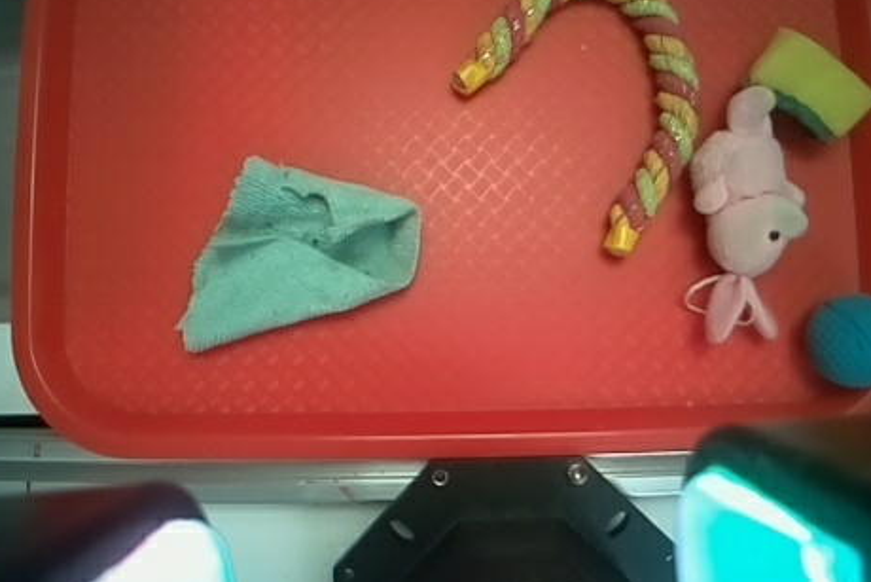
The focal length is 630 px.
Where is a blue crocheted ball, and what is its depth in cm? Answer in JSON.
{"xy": [854, 338], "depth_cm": 27.3}
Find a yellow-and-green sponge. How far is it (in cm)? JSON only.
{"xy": [811, 84], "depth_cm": 27.5}
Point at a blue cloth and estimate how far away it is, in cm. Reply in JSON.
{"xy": [302, 253], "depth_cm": 28.1}
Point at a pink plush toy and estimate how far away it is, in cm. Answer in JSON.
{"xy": [745, 205], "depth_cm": 27.1}
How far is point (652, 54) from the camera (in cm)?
29.9
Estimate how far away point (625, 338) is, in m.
0.29
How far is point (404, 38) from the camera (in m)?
0.30
